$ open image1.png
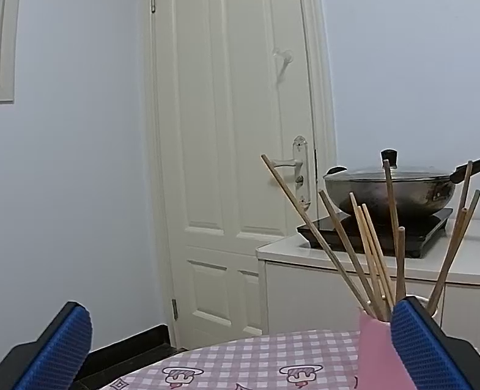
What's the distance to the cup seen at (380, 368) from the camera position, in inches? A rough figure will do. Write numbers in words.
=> Thirteen inches.
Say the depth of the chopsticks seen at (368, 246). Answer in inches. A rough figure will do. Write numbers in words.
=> Sixteen inches.
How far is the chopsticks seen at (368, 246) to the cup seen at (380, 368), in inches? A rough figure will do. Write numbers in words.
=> Six inches.
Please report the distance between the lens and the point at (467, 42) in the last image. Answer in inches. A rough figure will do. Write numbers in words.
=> Thirty-four inches.
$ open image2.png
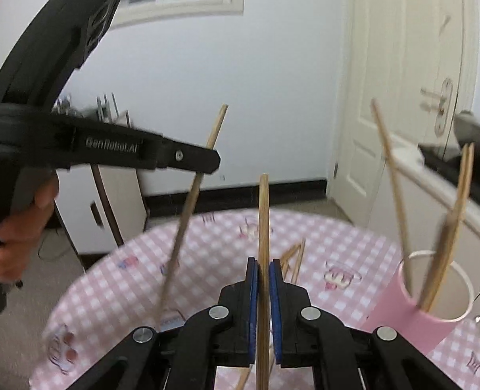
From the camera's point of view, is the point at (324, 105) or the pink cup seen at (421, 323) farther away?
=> The point at (324, 105).
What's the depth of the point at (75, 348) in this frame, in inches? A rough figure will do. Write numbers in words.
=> Eight inches.
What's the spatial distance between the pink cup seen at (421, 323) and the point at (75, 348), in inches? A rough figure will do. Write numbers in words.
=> Thirteen inches.
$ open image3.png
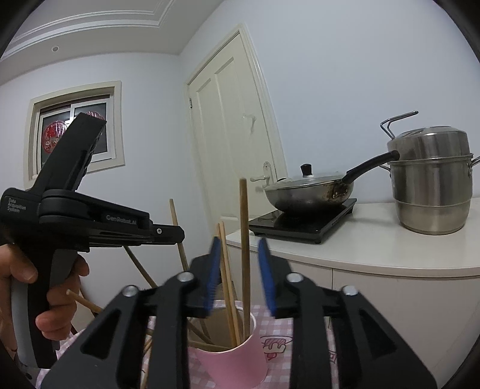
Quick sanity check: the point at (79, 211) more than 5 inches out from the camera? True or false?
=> False.
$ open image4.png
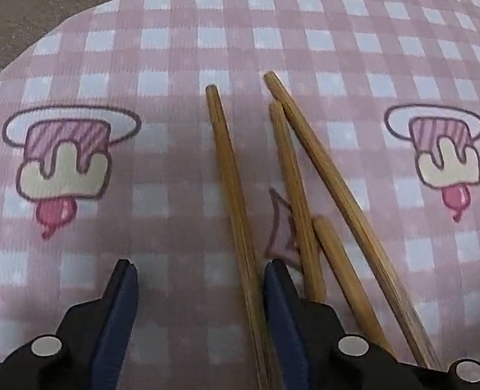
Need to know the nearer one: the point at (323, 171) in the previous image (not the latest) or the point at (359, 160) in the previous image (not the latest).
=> The point at (359, 160) in the previous image (not the latest).
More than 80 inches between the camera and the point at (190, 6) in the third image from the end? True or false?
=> False.
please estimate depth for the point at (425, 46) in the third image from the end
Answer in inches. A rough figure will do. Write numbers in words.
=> Twenty-seven inches.
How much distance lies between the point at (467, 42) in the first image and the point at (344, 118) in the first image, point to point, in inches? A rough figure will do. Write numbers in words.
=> Eighteen inches.
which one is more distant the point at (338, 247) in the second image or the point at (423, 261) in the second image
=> The point at (338, 247) in the second image.
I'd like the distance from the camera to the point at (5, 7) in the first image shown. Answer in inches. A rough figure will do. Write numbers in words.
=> Forty-nine inches.
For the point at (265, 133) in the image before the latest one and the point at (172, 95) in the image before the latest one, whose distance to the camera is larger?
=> The point at (172, 95) in the image before the latest one.
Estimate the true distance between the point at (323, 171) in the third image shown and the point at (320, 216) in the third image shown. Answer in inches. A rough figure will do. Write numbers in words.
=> Fifteen inches.
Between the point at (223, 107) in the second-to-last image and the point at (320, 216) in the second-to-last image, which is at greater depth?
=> The point at (223, 107) in the second-to-last image.
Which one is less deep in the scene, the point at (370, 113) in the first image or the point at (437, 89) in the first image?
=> The point at (437, 89) in the first image.
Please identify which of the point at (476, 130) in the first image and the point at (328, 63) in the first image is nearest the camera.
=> The point at (476, 130) in the first image.
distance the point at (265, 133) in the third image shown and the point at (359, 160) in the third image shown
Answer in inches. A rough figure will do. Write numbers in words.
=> Twenty-one inches.
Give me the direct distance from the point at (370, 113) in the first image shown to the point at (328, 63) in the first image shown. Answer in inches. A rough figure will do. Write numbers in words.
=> Nine inches.
